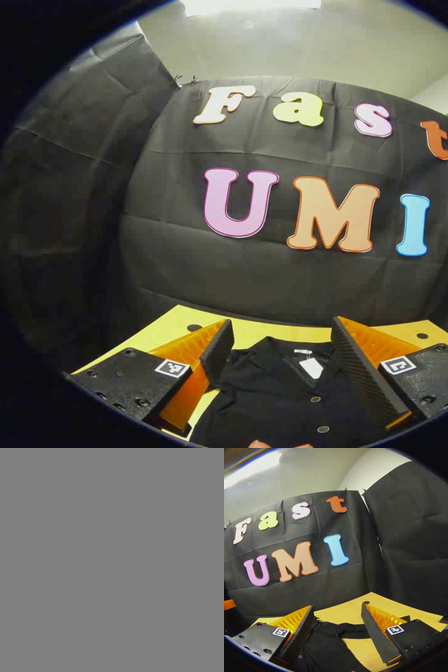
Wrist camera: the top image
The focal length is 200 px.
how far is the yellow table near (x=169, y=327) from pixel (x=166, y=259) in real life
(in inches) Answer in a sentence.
distance from pixel (x=166, y=259) to the yellow table near (x=169, y=327) is roughly 13.0 inches
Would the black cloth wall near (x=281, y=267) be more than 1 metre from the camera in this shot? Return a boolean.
False
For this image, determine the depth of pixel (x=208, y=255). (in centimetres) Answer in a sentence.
Pixel (x=208, y=255) appears at a camera distance of 73.3 centimetres.
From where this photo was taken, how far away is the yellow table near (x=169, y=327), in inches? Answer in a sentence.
In this image, the depth of the yellow table near (x=169, y=327) is roughly 20.6 inches.
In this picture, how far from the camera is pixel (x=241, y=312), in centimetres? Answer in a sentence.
The z-distance from the camera to pixel (x=241, y=312) is 68.6 centimetres.
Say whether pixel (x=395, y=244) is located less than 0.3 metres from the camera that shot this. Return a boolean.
False
